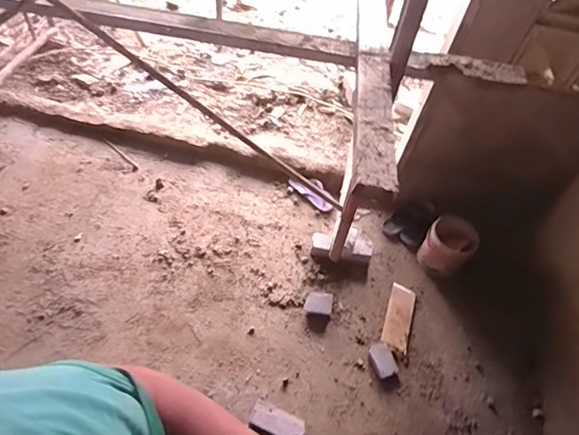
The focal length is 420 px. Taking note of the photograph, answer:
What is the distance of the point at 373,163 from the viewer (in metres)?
0.779

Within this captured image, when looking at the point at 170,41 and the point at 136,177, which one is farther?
the point at 170,41

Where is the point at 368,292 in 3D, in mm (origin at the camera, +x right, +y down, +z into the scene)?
(312, 299, 1698)

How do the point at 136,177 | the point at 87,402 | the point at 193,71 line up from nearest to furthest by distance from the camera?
1. the point at 87,402
2. the point at 136,177
3. the point at 193,71

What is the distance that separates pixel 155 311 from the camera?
1.571m

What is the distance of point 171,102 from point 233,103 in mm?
332

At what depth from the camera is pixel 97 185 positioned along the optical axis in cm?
189.8

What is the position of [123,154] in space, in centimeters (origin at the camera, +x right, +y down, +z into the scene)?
(-80.6, -30.6, 202.8)

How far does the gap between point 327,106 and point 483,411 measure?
158.8cm

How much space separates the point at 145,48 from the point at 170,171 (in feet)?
3.418

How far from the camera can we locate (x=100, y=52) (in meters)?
2.416

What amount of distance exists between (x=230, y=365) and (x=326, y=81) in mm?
1678

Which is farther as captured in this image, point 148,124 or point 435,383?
point 148,124

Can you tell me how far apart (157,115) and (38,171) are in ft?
2.041

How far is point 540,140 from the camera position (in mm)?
1783

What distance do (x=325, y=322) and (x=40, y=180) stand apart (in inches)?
55.44

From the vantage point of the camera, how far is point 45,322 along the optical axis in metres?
1.509

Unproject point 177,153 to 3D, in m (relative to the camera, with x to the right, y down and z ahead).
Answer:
(-0.550, -0.312, 2.048)

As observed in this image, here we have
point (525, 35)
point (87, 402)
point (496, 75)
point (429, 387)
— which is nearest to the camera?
point (87, 402)

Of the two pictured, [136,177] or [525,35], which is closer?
[525,35]

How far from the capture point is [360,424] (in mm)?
1403

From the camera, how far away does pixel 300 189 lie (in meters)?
1.948

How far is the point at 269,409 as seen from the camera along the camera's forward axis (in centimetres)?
138.6
